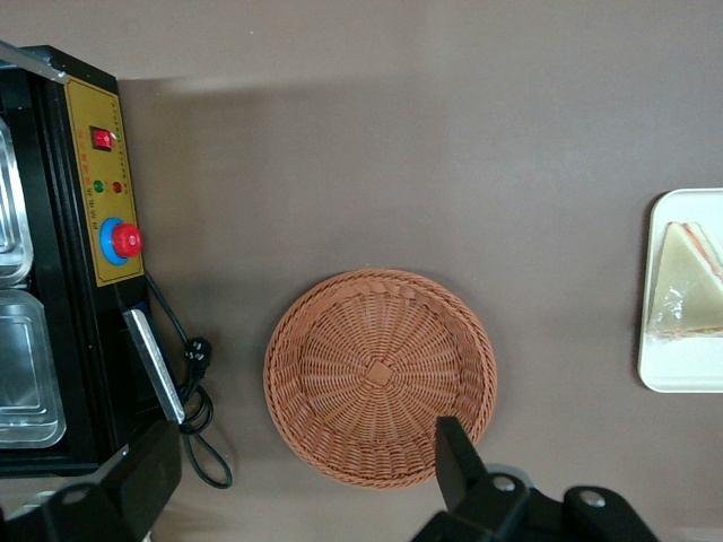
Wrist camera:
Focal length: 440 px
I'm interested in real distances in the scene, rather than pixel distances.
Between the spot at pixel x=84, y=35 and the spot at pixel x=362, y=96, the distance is thirty-six centimetres.
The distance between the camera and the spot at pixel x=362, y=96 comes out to fifty-five centimetres.
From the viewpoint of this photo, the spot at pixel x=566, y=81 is fifty-three centimetres away.
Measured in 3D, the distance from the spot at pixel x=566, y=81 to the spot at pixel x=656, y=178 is seventeen centimetres.
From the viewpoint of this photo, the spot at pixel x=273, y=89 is fifty-five centimetres away.
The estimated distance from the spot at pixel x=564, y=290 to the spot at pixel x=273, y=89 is forty-five centimetres.
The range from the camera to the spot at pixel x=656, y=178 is fifty-four centimetres.
